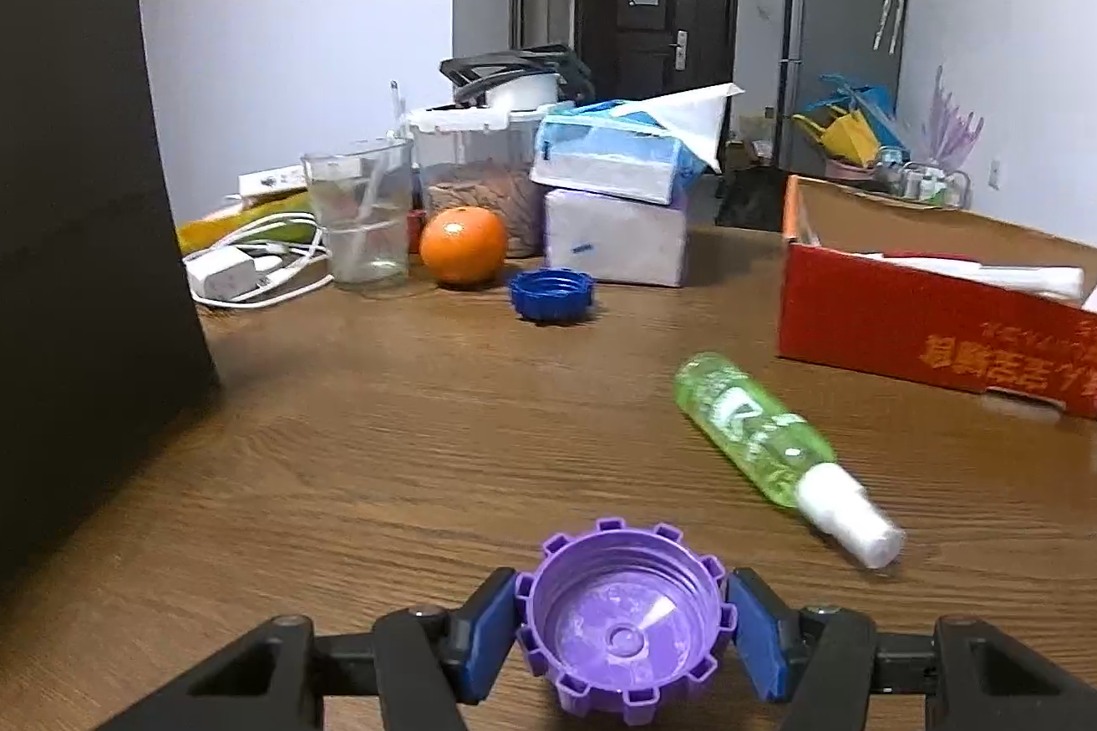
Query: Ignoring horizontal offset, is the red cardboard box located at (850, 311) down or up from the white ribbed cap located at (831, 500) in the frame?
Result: up
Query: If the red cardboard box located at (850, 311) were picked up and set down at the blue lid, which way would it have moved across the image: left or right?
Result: left
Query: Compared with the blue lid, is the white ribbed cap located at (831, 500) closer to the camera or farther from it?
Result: closer
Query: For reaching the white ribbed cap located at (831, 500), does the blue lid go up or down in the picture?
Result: down
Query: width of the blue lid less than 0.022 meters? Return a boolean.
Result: false
